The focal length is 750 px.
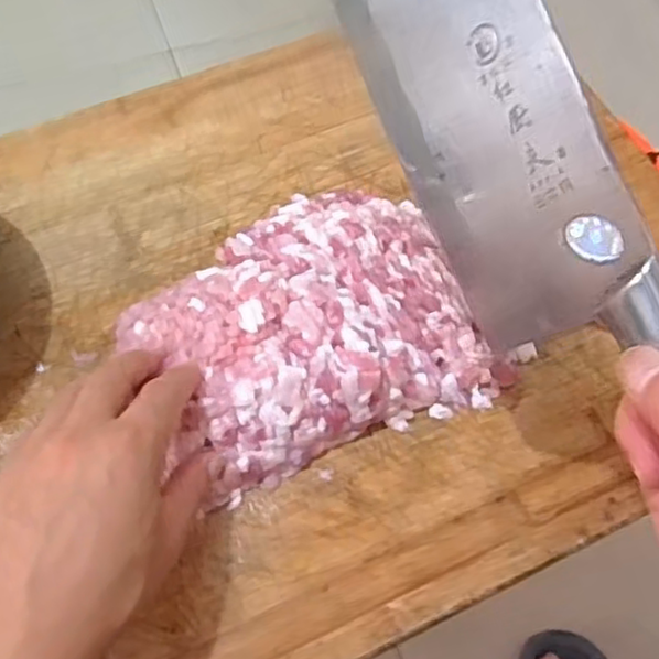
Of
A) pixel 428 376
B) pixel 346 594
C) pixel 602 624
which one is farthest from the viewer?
pixel 602 624

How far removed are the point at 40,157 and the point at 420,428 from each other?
0.990 ft

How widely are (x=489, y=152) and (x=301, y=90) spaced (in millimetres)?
266

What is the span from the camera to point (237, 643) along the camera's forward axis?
363 mm

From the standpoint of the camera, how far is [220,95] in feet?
1.740

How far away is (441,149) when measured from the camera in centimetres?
32.0

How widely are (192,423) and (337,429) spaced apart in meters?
0.078

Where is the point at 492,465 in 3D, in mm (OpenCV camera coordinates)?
(89, 75, 417)

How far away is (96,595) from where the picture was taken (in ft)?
0.950

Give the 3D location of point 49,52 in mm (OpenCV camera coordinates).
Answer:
(-412, -406, 1102)

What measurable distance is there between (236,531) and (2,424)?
0.142 m

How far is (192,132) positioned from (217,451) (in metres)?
0.236

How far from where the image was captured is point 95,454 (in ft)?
1.032

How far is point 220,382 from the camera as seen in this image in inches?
15.61

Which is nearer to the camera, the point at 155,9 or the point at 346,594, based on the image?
the point at 346,594

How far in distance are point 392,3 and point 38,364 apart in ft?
0.888

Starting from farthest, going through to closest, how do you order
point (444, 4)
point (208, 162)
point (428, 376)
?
point (208, 162) > point (428, 376) > point (444, 4)

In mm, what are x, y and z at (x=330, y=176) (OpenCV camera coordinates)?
(0, -101, 503)

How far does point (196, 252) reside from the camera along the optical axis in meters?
0.469

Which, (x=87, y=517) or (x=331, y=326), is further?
(x=331, y=326)

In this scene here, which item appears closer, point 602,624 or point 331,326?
point 331,326

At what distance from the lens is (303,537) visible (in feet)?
1.283

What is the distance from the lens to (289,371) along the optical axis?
15.58 inches
